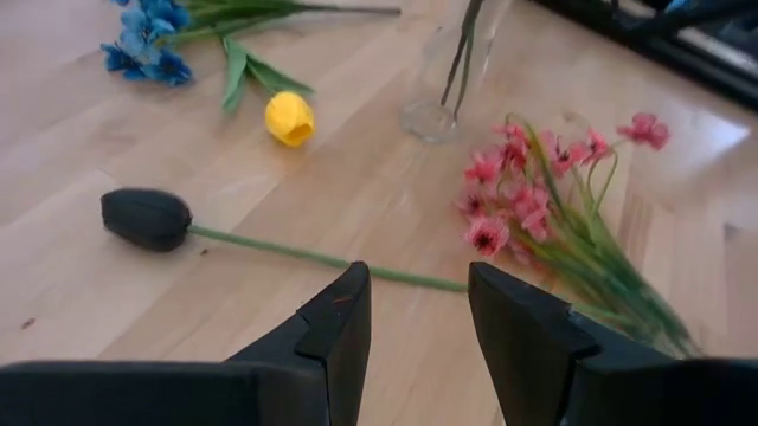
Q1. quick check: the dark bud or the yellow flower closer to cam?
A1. the dark bud

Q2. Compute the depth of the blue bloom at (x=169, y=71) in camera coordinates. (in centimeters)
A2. 29.0 centimeters

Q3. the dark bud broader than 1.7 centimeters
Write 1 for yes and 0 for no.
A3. 1

